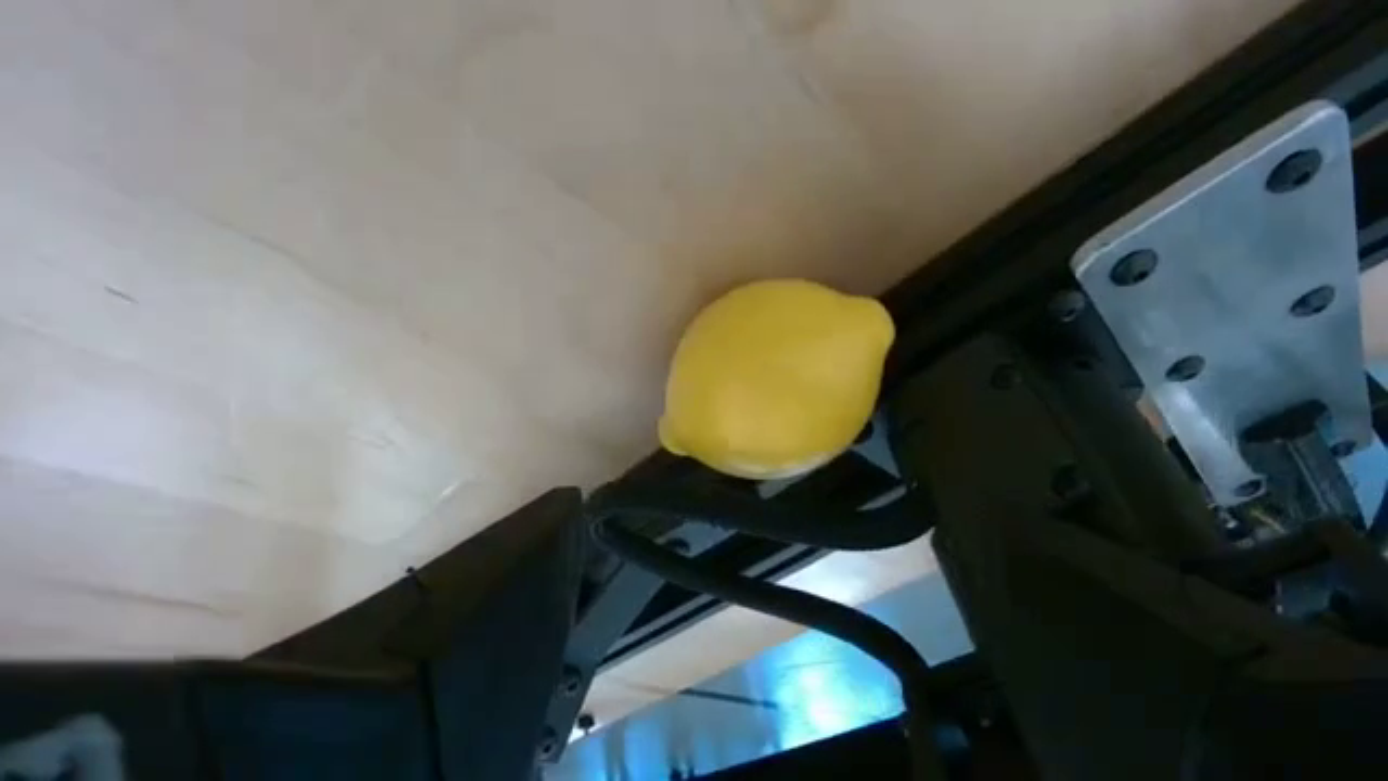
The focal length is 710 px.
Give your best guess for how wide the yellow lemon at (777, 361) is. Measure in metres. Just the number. 0.048
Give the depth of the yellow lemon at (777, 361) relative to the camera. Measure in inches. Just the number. 6.2
